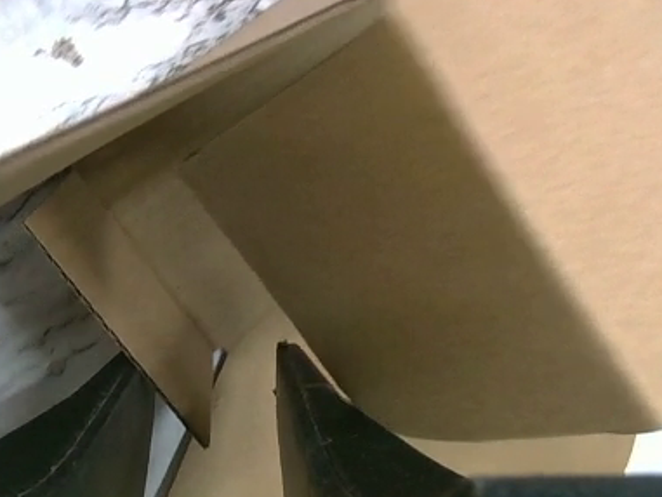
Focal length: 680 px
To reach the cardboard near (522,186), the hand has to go right.
